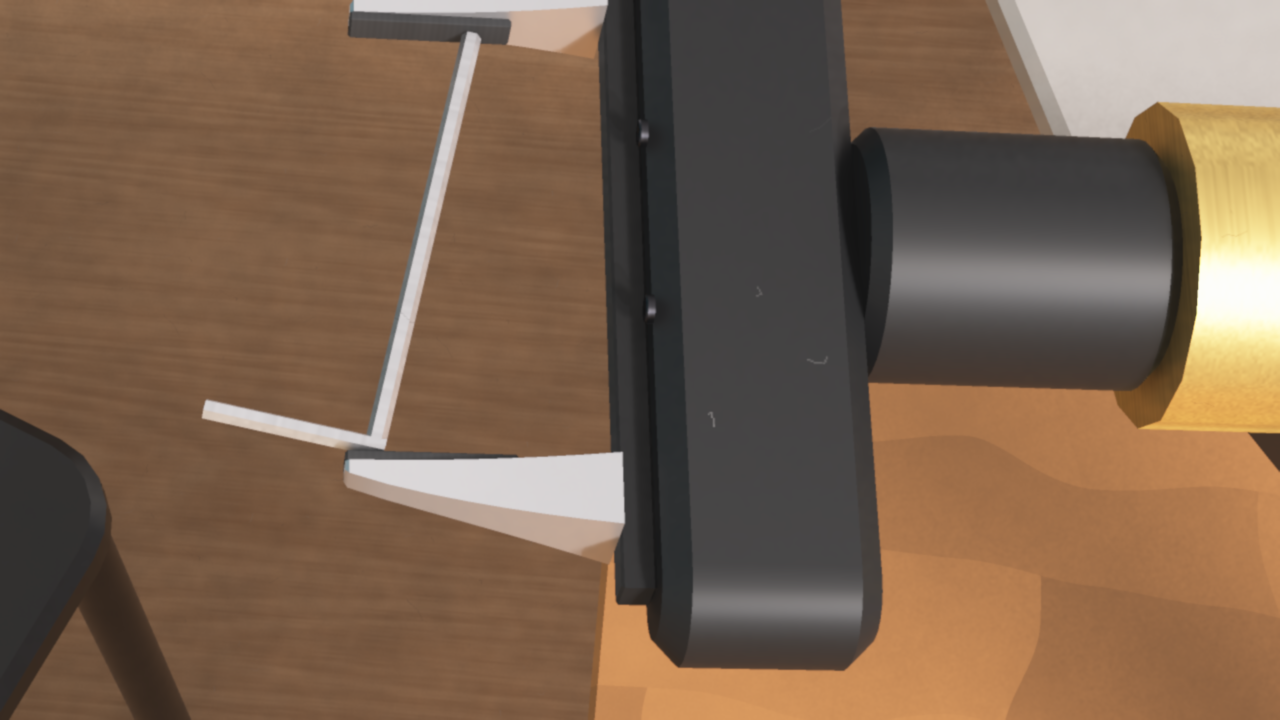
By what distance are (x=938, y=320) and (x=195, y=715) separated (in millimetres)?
1311

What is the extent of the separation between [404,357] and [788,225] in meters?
0.069

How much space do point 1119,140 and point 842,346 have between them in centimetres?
6.7

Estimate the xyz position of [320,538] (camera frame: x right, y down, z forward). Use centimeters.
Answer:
(-19.3, 10.8, 180.6)

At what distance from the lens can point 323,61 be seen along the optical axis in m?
1.927

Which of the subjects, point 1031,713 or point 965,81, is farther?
point 965,81

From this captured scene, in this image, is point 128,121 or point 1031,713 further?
point 128,121

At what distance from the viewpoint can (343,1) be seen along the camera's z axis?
194.3 centimetres

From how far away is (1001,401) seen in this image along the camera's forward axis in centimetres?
89.0

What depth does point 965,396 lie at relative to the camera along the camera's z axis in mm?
890

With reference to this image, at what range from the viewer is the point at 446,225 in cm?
188.6

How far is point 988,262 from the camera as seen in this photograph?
507 mm

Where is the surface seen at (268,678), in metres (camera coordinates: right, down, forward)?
(-0.220, 0.189, 1.773)

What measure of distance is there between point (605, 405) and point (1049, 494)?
97.4 cm

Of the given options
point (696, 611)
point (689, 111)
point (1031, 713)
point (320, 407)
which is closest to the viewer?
point (696, 611)

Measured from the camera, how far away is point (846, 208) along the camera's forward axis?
0.517m

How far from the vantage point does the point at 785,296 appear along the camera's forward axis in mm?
506
